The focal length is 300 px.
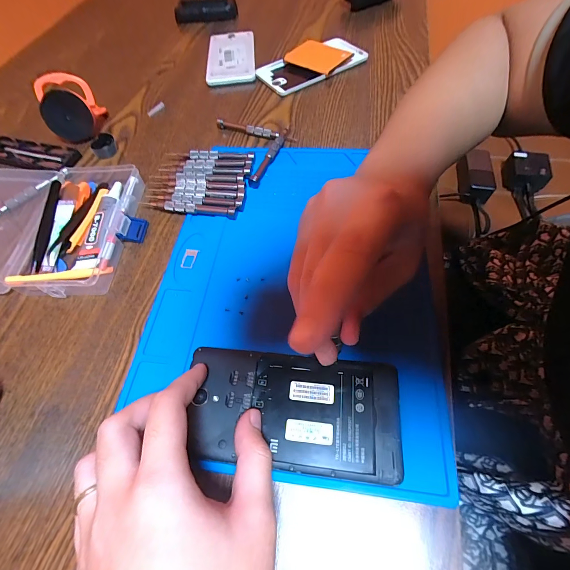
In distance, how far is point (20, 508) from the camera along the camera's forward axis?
18.9 centimetres

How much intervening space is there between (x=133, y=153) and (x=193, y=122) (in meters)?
0.089

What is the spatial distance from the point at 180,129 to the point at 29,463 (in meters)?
0.379

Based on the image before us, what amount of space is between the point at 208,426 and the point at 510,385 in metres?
0.344

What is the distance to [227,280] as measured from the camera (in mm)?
266

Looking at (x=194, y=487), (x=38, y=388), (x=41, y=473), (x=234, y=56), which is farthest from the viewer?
(x=234, y=56)

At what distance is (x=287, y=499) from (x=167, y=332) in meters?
0.147

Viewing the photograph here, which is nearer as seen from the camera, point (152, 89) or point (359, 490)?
point (359, 490)

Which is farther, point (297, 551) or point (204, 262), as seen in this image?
point (204, 262)

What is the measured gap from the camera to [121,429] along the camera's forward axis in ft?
0.538

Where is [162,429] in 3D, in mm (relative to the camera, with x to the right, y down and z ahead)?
(-62, 73, 151)

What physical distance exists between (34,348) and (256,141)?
0.312m

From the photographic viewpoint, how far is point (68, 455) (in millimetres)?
203

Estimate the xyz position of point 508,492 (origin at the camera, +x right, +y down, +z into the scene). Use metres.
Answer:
(0.194, 0.180, 0.263)

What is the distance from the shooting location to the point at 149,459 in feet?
0.457

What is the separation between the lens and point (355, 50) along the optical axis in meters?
0.446

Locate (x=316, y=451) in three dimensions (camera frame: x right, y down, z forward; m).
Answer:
(0.020, 0.107, 0.192)

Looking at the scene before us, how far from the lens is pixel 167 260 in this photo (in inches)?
11.06

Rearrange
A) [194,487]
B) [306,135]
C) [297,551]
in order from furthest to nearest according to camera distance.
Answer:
1. [306,135]
2. [297,551]
3. [194,487]

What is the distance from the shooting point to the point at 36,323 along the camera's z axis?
25.6 cm

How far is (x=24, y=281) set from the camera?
0.257 metres

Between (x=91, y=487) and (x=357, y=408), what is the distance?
0.159 meters

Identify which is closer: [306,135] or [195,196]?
[195,196]
